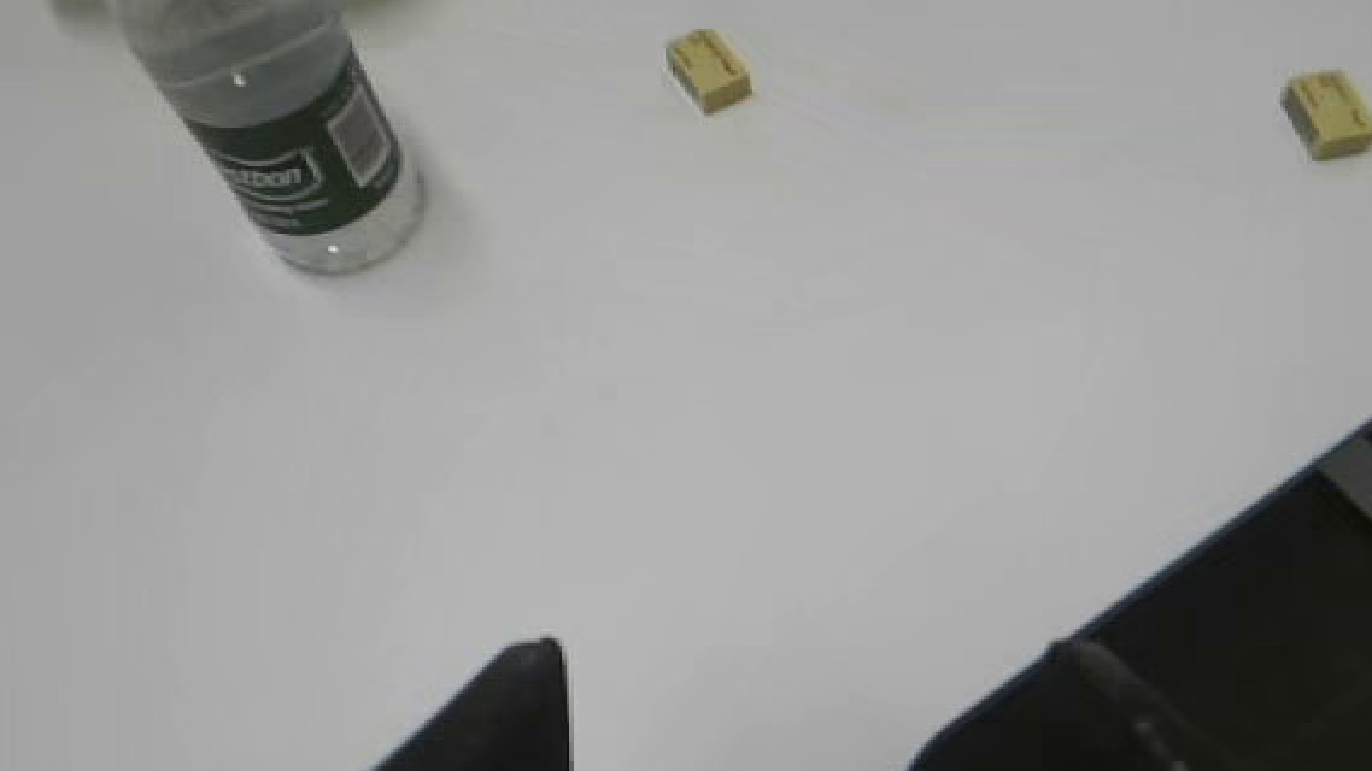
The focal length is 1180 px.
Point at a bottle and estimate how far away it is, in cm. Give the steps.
Position in the image: (227, 13)
Opposite edges: (199, 136), (348, 37)
Span in pixels = sqrt((348 - 199)^2 + (136 - 37)^2) = 179 px
Actual span ≈ 5.4 cm
Depth = focal length * actual span / span in pixels = 1180 * 5.4 / 179 = 35.6 cm
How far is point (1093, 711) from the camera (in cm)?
10.0
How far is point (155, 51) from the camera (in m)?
0.342
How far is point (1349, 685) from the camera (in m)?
1.080
